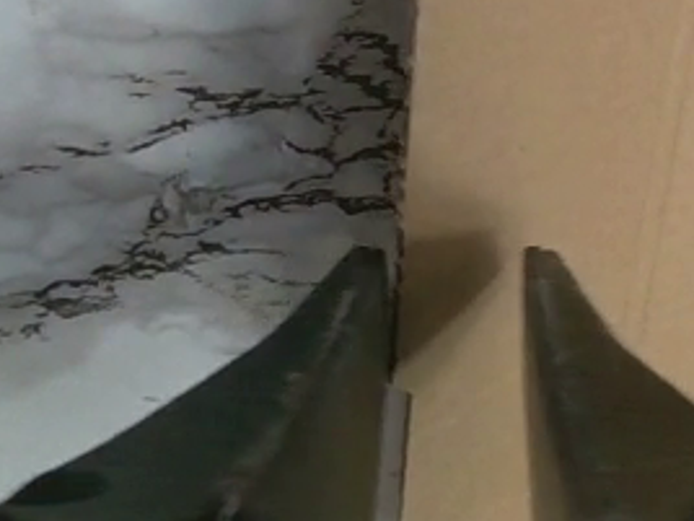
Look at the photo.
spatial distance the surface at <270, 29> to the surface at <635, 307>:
9 cm.
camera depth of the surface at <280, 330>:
11 cm.
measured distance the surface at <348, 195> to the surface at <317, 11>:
3 cm.
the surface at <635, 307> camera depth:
19 cm.
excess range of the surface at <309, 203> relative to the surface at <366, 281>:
3 cm.
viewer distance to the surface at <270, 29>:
15 cm.
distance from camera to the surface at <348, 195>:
17 cm.
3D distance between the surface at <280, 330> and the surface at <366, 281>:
2 cm.
